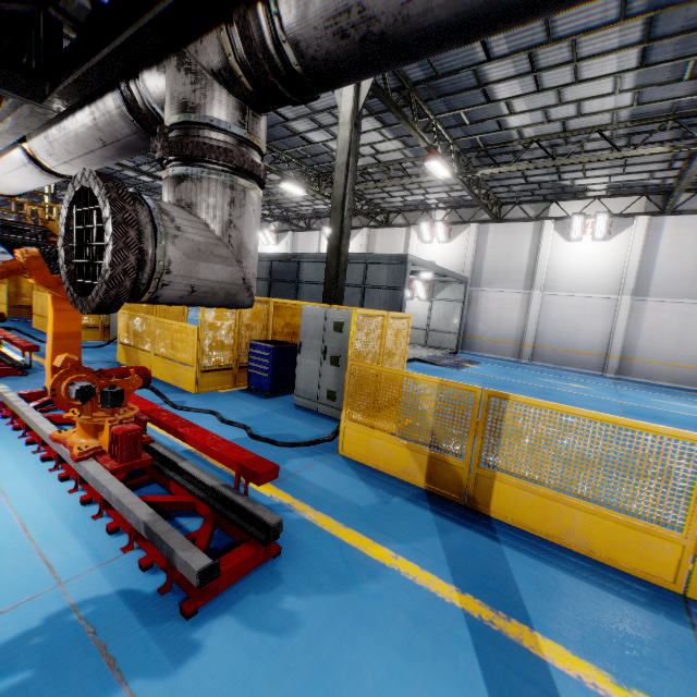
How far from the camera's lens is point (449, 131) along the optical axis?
43.5ft

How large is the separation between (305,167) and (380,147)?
454cm

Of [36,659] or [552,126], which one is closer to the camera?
[36,659]

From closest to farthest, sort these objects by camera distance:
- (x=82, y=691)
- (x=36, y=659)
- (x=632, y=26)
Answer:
(x=82, y=691) < (x=36, y=659) < (x=632, y=26)

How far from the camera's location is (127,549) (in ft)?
9.99

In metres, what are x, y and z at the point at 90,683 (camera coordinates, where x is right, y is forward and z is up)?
(-1.49, 2.02, -1.94)

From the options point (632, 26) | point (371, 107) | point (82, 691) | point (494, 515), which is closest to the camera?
point (82, 691)

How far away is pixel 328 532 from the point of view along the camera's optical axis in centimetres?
357

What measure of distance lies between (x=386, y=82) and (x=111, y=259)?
11.1 meters

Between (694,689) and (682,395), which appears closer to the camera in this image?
(694,689)

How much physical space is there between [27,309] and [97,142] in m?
20.5

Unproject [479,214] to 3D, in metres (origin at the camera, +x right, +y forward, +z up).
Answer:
(8.10, 21.50, 8.30)

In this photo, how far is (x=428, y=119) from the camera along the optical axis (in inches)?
490

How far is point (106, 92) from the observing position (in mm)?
2064

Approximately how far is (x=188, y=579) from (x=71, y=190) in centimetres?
254

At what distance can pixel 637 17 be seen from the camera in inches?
299

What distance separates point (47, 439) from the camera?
4.27 metres

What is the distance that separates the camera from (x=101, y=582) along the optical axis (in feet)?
8.87

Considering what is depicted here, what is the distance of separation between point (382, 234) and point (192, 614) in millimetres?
25361

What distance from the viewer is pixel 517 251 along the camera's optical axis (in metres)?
20.3

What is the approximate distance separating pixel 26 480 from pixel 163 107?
4.31 metres

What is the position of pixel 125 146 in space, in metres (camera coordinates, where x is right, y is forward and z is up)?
(-1.52, 2.38, 1.38)

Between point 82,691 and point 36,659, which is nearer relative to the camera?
point 82,691
